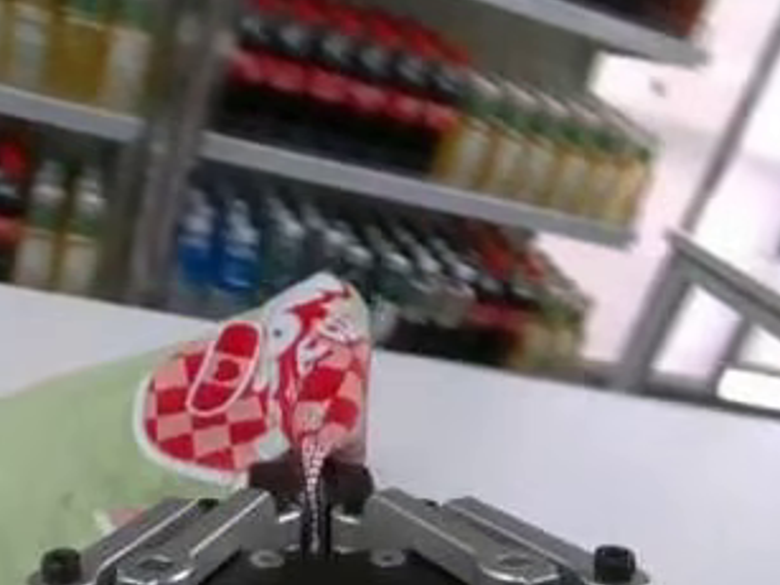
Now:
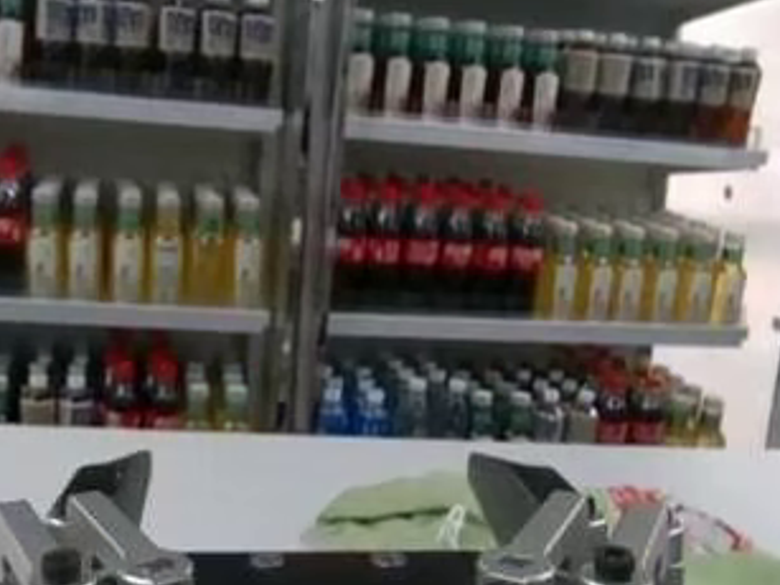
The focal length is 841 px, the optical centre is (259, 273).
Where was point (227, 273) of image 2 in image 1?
[100, 65]
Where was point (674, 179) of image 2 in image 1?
[609, 60]
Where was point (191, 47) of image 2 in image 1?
out of view
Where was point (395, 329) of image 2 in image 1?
[279, 165]
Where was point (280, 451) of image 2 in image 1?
[85, 323]
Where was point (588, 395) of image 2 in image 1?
[466, 271]
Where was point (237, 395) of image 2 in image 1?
[90, 205]
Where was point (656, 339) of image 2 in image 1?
[547, 226]
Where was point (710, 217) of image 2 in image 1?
[630, 109]
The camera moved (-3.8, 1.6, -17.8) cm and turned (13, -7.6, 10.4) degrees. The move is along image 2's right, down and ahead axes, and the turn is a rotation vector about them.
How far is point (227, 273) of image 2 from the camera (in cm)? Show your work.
Match in image 1: (100, 65)
Lens distortion: small
Corrected for the turn = (100, 65) rotated by (-13, 7.6, -10.4) degrees = (199, 282)
Disparity in x = 199 − 227 = -28 px
Pixels from centre = 199 − 259 = -60 px
Depth = (focal length × move right − pixels from centre × move ahead) / disparity = (841 × (-3.8) − (-60) × (-17.8)) / (-28) = (-3195.8 − 1068) / (-28) = -4263.8 / (-28) = 152.3 cm
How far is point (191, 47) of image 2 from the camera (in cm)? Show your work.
Match in image 1: out of view, so can't triangulate
Estimated depth ≈ 147.8 cm
